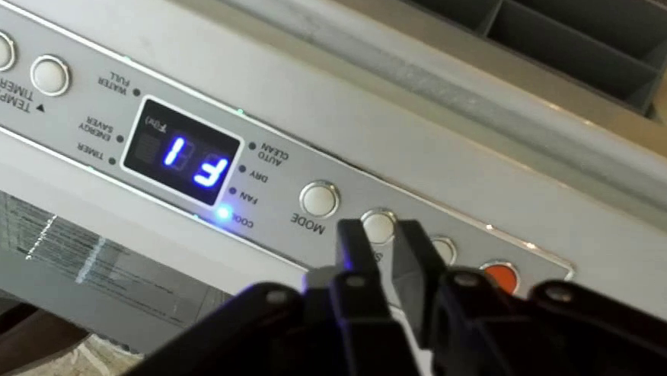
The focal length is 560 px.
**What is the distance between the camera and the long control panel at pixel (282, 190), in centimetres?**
About 22.0cm

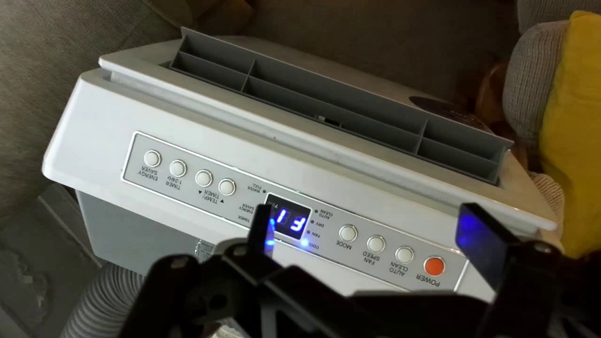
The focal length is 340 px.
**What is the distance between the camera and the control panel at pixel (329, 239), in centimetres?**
About 30.3cm

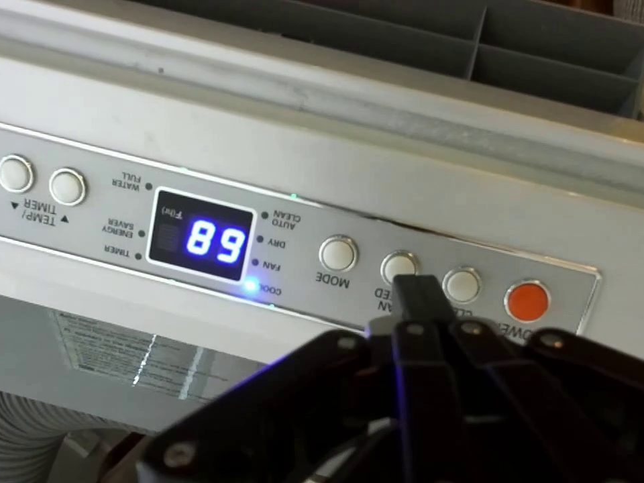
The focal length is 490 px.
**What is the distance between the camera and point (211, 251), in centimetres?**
About 20.5cm

